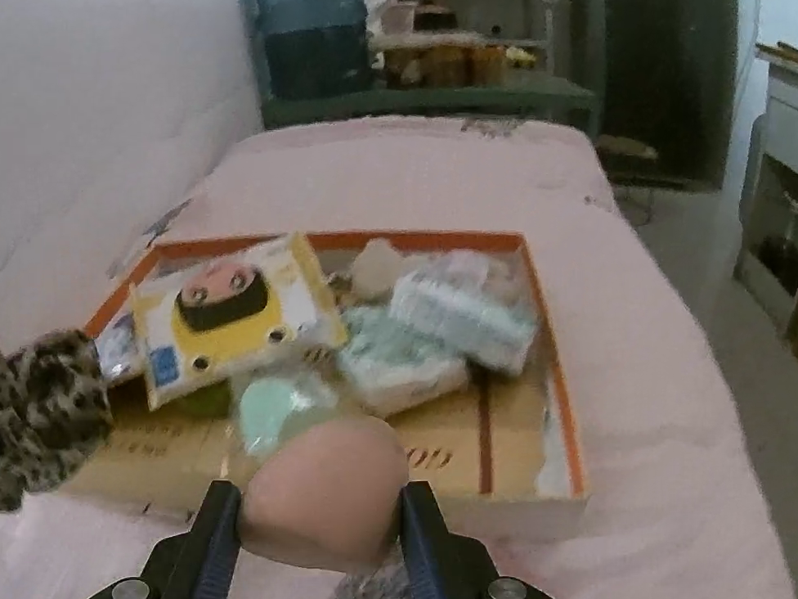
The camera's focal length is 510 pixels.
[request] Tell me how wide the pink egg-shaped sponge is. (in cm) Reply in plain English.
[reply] Edge to edge, the pink egg-shaped sponge spans 3.4 cm.
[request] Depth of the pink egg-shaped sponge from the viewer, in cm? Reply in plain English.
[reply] Looking through the camera, the pink egg-shaped sponge is about 11.0 cm away.
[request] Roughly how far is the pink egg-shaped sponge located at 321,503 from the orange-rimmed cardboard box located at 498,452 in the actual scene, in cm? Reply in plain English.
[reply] The segment joining the pink egg-shaped sponge located at 321,503 and the orange-rimmed cardboard box located at 498,452 has a length of 15.3 cm.
